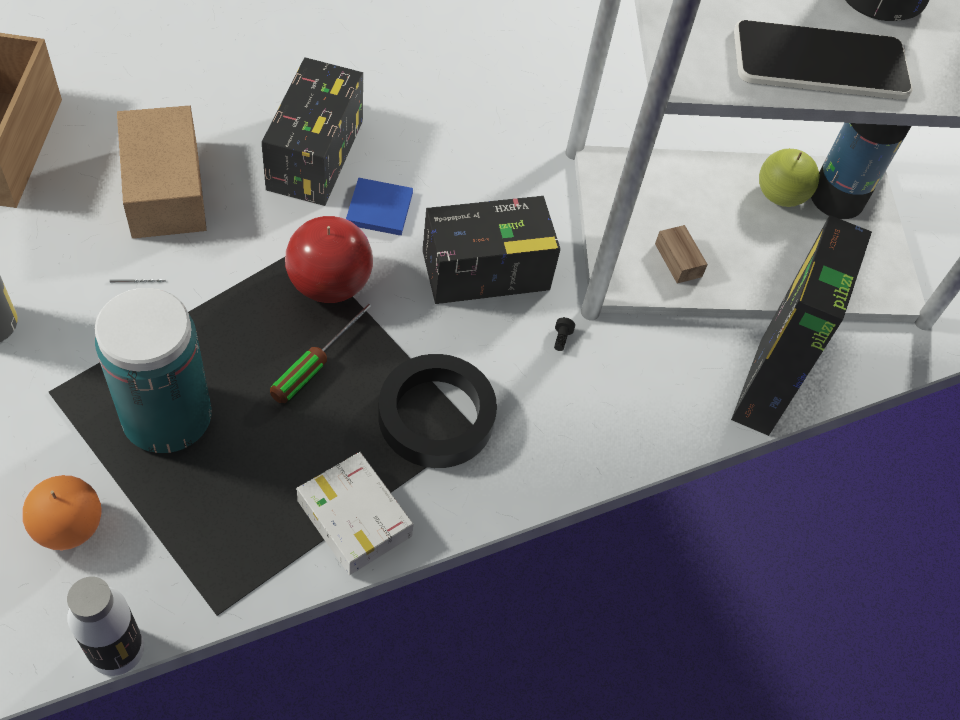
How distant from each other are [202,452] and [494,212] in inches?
14.08

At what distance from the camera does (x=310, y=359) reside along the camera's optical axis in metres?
1.052

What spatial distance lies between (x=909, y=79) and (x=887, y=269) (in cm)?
30.5

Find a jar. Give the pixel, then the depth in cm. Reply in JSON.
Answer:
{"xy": [153, 369], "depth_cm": 89.6}

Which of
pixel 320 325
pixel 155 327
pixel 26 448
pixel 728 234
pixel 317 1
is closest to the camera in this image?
pixel 155 327

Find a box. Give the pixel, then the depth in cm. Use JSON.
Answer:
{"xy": [802, 324], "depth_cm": 94.3}

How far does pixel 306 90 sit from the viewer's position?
3.824 feet

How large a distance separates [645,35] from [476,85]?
15.29 inches

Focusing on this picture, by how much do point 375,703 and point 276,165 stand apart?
0.886 metres

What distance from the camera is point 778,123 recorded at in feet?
4.301

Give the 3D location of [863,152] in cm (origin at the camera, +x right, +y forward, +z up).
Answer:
(38.4, 114.1, 20.8)

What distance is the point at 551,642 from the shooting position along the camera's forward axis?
176.0cm

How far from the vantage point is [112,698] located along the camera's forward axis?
165.1cm

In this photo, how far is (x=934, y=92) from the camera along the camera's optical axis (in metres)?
0.934

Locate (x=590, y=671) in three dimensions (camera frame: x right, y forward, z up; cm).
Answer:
(16.9, 174.1, -47.6)

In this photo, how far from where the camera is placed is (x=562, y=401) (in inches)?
42.54

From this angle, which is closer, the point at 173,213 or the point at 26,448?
the point at 26,448

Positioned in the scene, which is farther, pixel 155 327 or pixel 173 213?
pixel 173 213

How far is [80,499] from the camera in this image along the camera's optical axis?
36.41 inches
